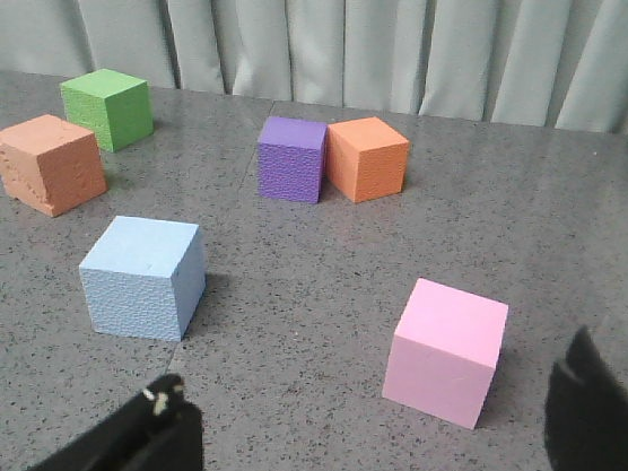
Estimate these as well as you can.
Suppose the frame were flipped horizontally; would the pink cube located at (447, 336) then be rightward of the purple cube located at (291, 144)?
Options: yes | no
no
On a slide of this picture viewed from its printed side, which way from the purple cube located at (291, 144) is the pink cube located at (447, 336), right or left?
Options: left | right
right
